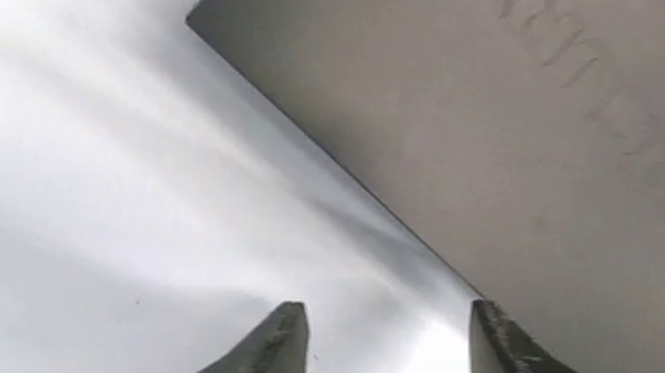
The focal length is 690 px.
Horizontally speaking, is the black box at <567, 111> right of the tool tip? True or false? true
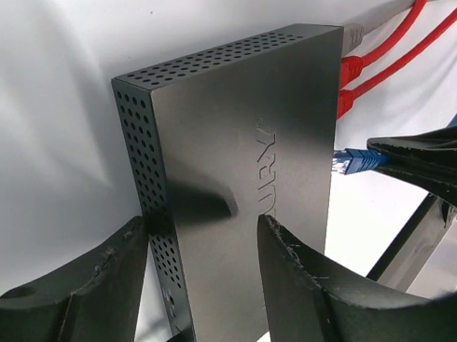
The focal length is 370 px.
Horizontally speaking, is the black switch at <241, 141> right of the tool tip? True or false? true
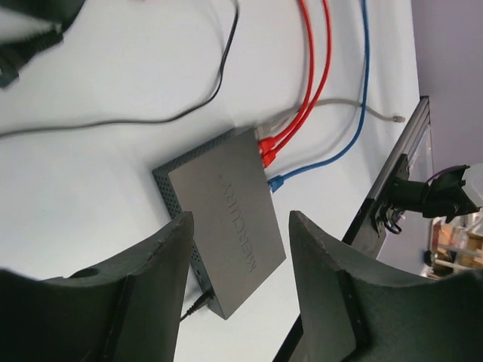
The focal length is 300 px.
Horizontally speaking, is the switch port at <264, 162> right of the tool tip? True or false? true
